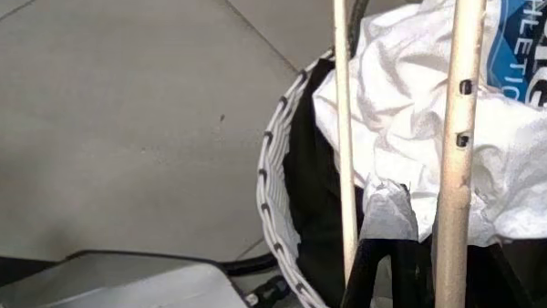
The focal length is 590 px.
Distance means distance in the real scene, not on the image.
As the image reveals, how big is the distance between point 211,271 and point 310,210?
4.77 inches

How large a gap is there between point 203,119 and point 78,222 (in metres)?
0.248

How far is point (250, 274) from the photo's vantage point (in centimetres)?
85.9

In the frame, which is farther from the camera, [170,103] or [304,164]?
[170,103]

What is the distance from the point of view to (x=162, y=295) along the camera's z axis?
0.614 m

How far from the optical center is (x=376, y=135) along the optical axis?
1.756 feet

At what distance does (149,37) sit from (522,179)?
774 millimetres

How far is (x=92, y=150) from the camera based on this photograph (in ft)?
3.285

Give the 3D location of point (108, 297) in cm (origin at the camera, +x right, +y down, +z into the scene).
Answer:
(-16.3, 14.6, 61.8)

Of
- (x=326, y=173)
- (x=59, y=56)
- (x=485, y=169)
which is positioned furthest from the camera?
(x=59, y=56)

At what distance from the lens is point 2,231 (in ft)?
3.132

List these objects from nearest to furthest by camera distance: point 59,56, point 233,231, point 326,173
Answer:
point 326,173 < point 233,231 < point 59,56

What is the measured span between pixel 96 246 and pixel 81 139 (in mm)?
184

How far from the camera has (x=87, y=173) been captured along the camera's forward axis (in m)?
0.984

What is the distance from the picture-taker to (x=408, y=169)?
509 mm

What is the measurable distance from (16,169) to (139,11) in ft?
1.115

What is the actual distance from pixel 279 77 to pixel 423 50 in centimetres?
56.1

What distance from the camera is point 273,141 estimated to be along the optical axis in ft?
1.955

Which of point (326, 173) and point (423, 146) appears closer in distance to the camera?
point (423, 146)

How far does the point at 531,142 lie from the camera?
0.449 m

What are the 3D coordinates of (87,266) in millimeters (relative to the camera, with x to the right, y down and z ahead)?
(-192, 120, 652)

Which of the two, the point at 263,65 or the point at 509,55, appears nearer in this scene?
the point at 509,55

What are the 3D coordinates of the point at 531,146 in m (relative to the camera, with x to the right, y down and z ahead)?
(0.205, -0.008, 0.451)
